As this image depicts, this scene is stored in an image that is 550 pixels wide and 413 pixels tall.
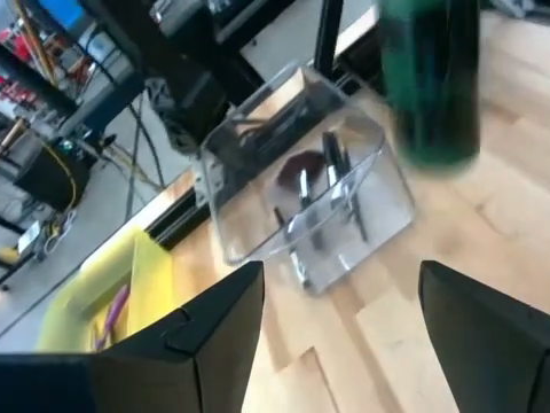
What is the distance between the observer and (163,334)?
6.6 centimetres

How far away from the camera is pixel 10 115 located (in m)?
4.928

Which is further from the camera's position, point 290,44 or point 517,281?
point 290,44

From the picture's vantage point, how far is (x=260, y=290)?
0.330 ft

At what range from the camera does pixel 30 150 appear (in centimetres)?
447.8

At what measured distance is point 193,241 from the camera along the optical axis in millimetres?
545

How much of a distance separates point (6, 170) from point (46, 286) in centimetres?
173.7

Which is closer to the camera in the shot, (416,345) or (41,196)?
(416,345)

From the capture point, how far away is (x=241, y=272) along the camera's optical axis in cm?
9.8

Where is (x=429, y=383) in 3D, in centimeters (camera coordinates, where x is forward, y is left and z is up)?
(23.9, -10.4, -11.9)

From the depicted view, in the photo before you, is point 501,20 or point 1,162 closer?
point 501,20

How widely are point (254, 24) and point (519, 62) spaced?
650mm

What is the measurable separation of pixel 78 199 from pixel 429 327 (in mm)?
4874

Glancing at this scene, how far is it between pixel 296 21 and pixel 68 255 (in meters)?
2.894

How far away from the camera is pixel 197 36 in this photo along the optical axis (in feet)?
2.888

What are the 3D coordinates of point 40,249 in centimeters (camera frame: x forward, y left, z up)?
(403.9, 240.8, -44.6)

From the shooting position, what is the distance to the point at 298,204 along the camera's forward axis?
0.433m
